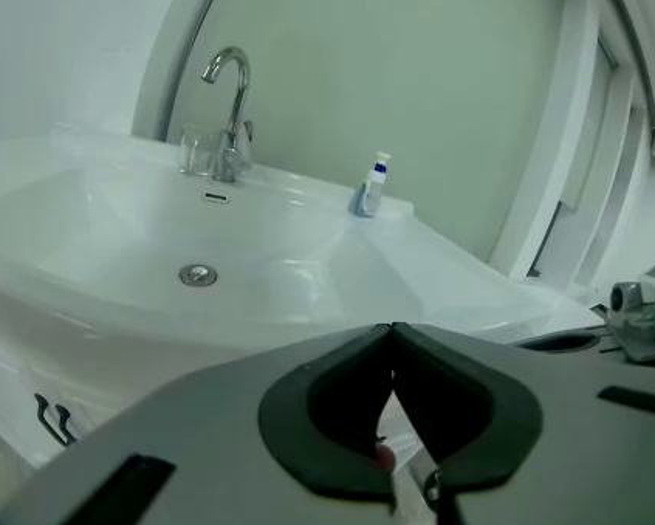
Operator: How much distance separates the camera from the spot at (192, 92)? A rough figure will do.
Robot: It's roughly 54cm from the lens.
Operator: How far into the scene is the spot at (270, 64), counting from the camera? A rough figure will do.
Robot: 54cm or so.
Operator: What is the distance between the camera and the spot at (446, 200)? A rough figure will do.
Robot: Around 87cm.
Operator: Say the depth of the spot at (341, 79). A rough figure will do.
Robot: 59cm.
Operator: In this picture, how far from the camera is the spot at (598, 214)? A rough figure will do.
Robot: Looks like 101cm.
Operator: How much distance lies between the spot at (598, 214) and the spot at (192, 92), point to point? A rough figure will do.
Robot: About 252cm apart.
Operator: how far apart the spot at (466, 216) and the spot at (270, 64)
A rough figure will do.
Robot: Straight line: 99cm.
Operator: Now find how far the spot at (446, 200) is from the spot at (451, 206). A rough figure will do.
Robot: About 5cm apart.
